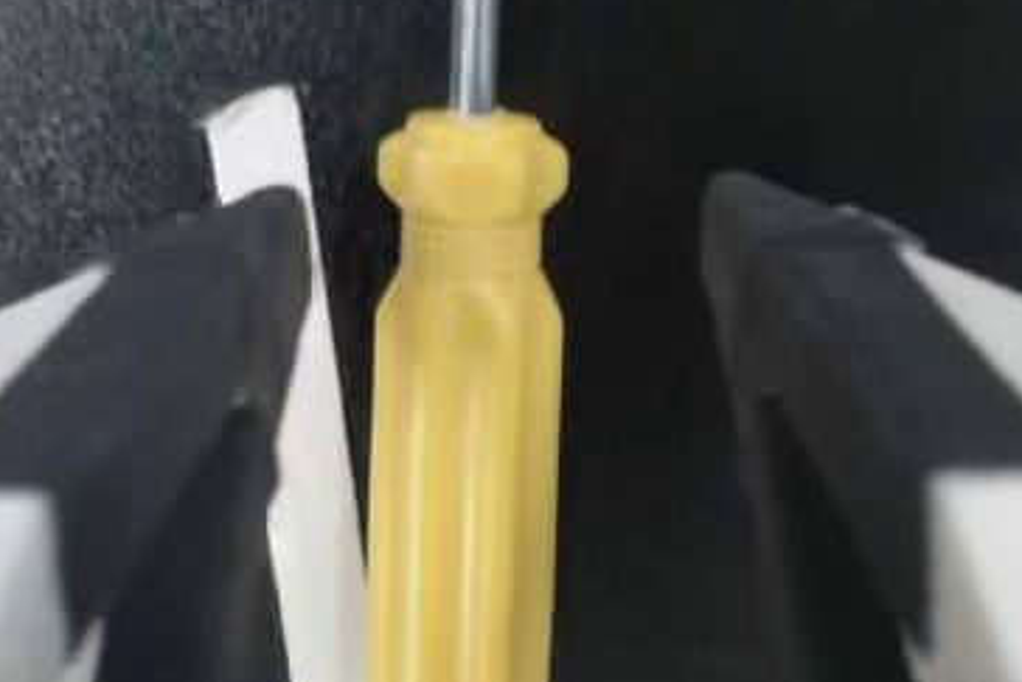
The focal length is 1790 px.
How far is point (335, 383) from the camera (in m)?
0.184
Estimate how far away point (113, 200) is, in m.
0.182
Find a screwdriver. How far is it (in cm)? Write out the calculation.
Location: (470, 335)
Endpoints: (379, 167), (565, 172)
Size in pixels = sqrt((565 - 379)^2 + (172 - 167)^2) = 186 px
Actual size ≈ 1.6 cm
Distance from the camera = focal length * actual size / size in pixels = 1790 * 1.6 / 186 = 15.4 cm
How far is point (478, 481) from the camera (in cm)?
15.2
